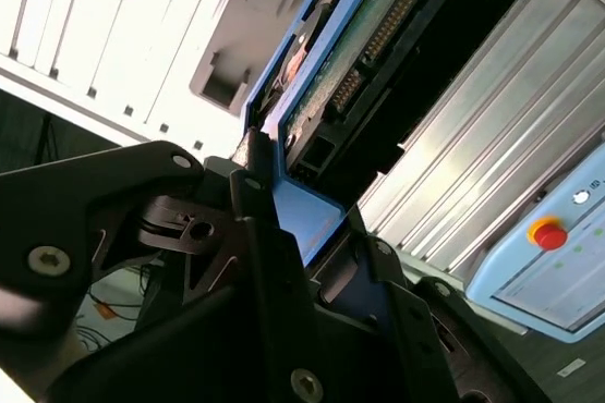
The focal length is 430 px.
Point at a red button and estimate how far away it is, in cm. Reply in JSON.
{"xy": [548, 235], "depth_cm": 45.5}
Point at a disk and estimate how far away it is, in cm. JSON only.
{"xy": [374, 26], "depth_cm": 12.0}
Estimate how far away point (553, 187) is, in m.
0.458
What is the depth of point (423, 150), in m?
0.468
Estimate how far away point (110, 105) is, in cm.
44.7
